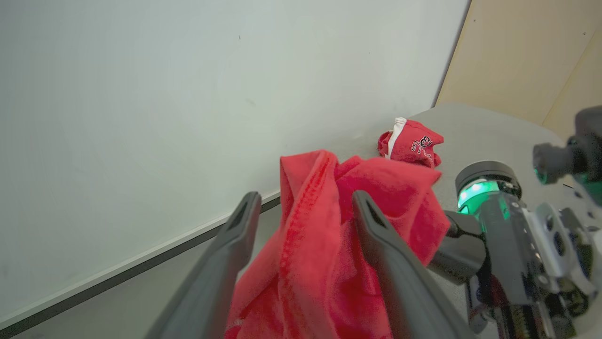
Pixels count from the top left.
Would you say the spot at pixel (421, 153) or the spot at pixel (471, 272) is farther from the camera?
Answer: The spot at pixel (421, 153) sits farther back.
